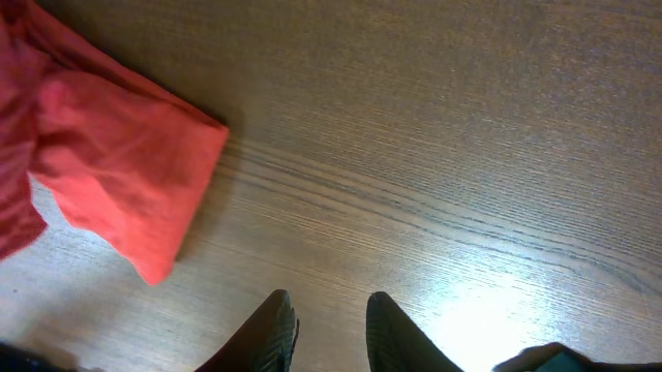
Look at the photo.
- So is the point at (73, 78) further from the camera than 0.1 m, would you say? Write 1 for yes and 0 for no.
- 1
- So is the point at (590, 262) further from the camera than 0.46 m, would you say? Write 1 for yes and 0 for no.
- 0
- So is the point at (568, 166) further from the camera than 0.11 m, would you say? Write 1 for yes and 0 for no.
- 1
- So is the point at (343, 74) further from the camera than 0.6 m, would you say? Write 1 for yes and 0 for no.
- 0
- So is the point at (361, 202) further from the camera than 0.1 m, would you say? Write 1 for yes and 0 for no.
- 1
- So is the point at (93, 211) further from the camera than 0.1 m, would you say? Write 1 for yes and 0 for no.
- 1
